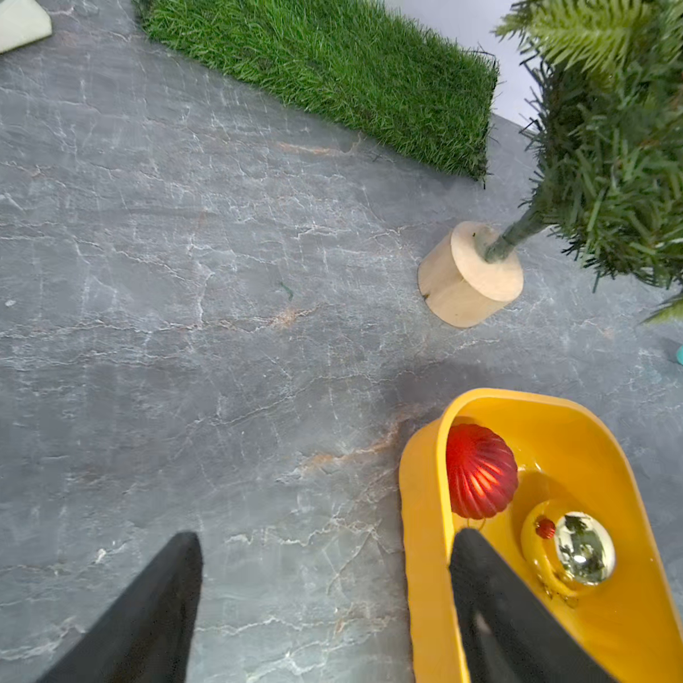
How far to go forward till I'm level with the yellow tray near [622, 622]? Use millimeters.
81 mm
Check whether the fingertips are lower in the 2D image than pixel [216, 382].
yes
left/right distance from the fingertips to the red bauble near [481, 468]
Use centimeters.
right by 10.3 cm
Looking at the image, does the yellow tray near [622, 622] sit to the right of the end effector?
yes
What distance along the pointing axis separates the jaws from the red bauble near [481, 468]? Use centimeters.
11.8 cm
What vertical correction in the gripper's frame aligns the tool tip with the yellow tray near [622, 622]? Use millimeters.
down by 180 mm
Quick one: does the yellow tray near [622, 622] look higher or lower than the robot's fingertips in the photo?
lower
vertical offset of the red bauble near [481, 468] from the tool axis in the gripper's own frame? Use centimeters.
down by 9.0 cm
